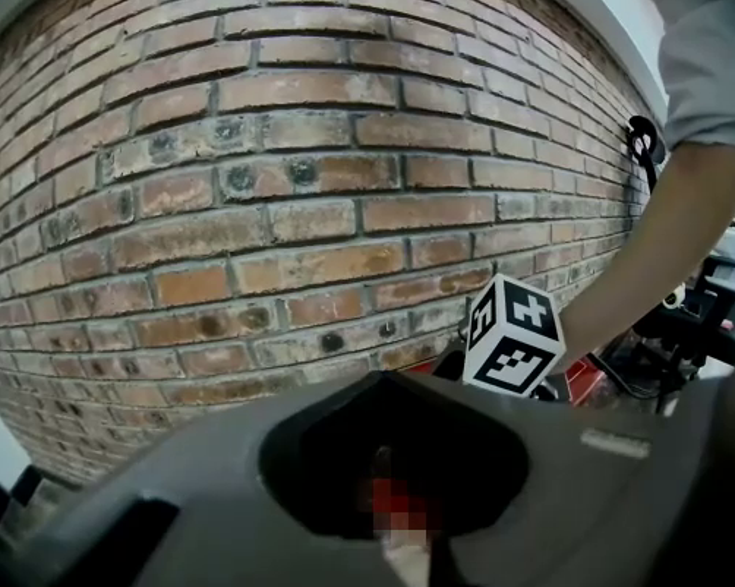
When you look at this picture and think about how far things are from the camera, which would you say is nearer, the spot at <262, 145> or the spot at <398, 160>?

the spot at <262, 145>

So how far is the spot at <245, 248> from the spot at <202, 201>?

8.1 centimeters

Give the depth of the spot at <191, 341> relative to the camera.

27.6 centimeters

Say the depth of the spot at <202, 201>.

22.3 centimeters

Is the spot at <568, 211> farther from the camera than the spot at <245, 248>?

yes

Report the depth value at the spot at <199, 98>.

17.5 centimeters

